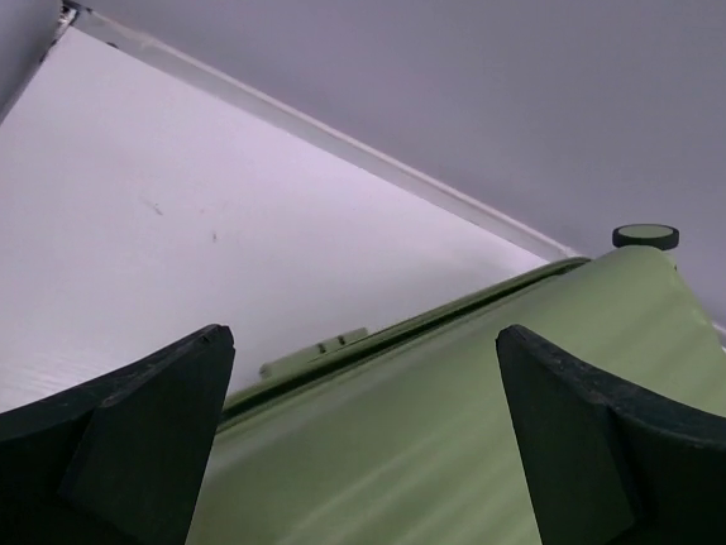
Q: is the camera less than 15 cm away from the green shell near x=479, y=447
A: no
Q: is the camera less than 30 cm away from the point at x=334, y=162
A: no
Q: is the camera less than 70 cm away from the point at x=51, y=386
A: yes
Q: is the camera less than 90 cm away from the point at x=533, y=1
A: yes
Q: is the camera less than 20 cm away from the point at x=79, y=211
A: no
